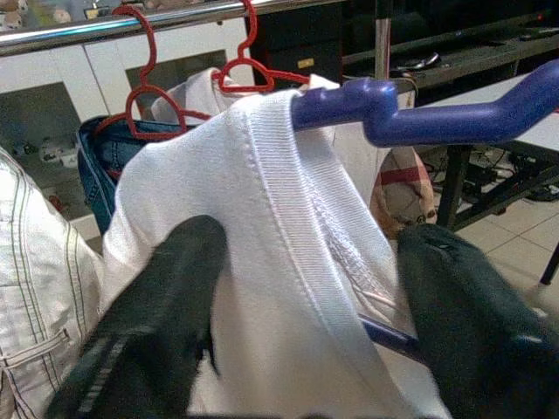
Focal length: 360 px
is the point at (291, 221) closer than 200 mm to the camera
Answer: Yes
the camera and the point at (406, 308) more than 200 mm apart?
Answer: No
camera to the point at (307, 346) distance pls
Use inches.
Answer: Around 3.7 in
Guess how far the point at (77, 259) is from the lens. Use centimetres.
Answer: Around 33.5 cm
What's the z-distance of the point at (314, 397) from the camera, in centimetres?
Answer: Around 10.0 cm
